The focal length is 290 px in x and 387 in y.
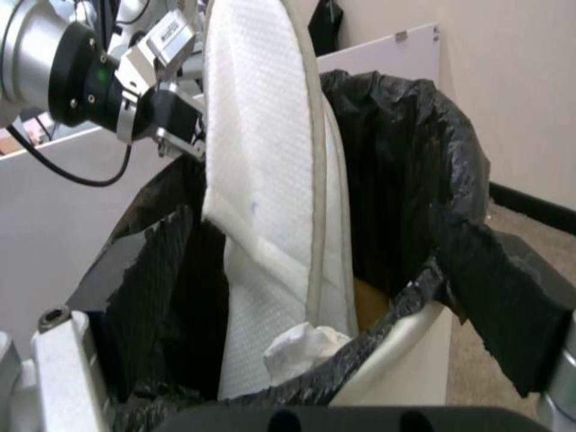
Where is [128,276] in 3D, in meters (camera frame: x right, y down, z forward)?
(-0.043, 0.012, 0.079)

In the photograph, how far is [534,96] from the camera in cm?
76.5

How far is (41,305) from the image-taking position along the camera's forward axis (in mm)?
597

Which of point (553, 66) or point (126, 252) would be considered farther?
point (553, 66)

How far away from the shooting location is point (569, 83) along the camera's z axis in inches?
27.49

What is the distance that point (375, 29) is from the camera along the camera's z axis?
3.897 feet

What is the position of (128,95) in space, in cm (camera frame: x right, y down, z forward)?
(-13.8, -7.8, 24.9)

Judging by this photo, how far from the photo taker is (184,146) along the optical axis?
0.272 m

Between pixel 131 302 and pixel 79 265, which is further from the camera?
pixel 79 265

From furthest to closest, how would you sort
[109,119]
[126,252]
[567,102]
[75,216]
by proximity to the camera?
[567,102]
[75,216]
[109,119]
[126,252]

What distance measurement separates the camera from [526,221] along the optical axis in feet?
2.755

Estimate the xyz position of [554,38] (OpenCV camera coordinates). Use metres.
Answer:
(0.642, -0.324, 0.701)

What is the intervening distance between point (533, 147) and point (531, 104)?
9.0 cm

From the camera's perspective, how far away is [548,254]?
2.420ft

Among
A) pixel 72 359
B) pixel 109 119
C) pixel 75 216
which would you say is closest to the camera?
pixel 72 359

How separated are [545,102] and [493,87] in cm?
13.4

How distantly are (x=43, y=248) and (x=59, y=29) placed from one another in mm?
481

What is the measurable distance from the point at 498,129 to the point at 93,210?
108.6cm

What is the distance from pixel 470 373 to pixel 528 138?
560 millimetres

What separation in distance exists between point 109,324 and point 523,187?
1.073 meters

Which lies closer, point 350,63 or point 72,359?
point 72,359

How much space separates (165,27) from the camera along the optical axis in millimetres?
279

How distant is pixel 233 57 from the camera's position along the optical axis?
0.192 metres
